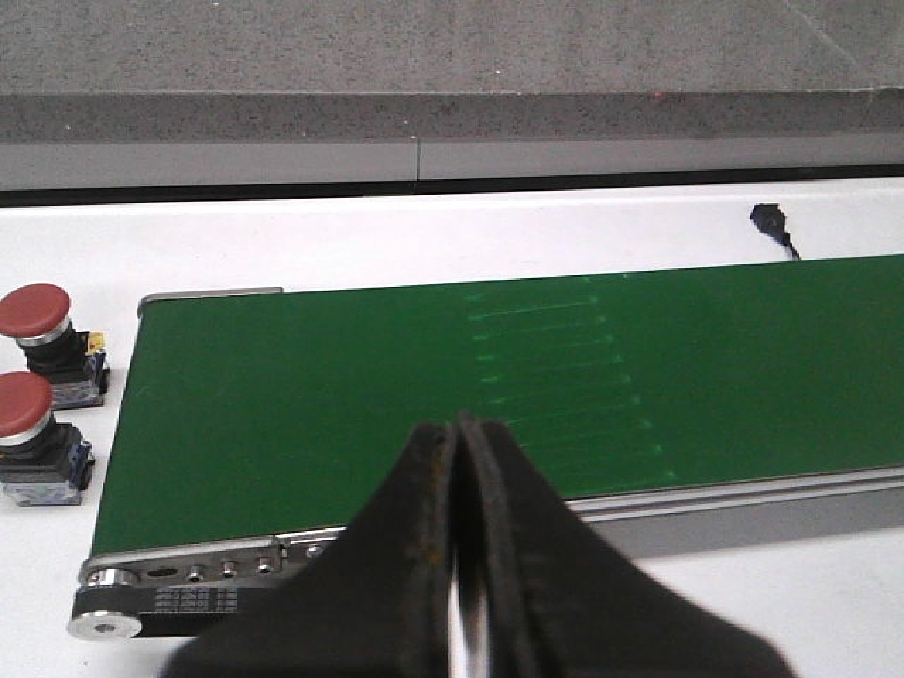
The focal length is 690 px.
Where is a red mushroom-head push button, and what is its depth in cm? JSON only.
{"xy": [26, 396], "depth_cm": 33.3}
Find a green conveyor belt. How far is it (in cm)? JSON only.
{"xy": [271, 408], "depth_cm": 34.5}
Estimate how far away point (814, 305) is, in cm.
41.9
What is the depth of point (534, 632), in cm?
6.1
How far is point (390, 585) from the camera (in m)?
0.066
